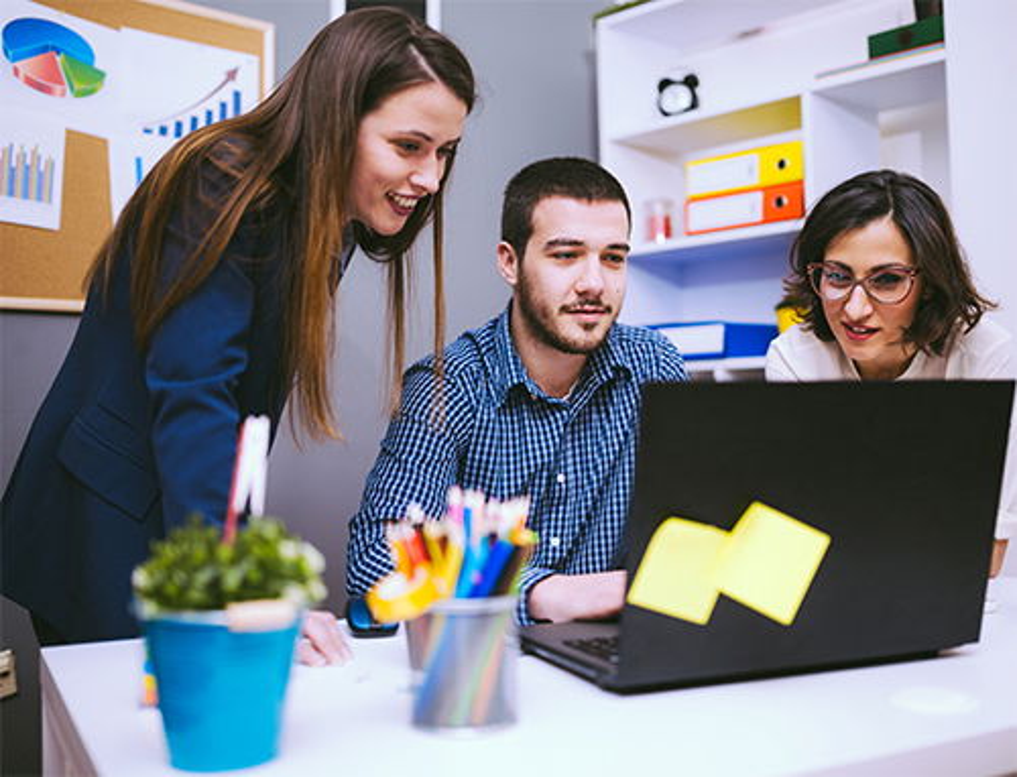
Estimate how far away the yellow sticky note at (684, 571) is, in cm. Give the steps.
Edges: (695, 521), (667, 616)
Physical size ≈ 8.0 cm
Apparent size = sqrt((695 - 667)^2 + (616 - 521)^2) = 99 px
Focal length ≈ 950 px
Depth = focal length * physical size / apparent size = 950 * 8.0 / 99 = 76.8 cm
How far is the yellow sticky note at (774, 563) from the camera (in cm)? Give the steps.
Edges: (791, 517), (747, 607)
Physical size ≈ 8.5 cm
Apparent size = sqrt((791 - 747)^2 + (607 - 517)^2) = 100 px
Depth = focal length * physical size / apparent size = 950 * 8.5 / 100 = 80.8 cm
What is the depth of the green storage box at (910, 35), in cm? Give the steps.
Edges: (867, 47), (944, 28)
Physical size ≈ 17.9 cm
Apparent size = sqrt((944 - 867)^2 + (47 - 28)^2) = 79 px
Depth = focal length * physical size / apparent size = 950 * 17.9 / 79 = 215.3 cm
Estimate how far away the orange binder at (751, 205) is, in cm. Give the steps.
Edges: (683, 218), (805, 199)
Physical size ≈ 31.2 cm
Apparent size = sqrt((805 - 683)^2 + (218 - 199)^2) = 123 px
Depth = focal length * physical size / apparent size = 950 * 31.2 / 123 = 241.0 cm
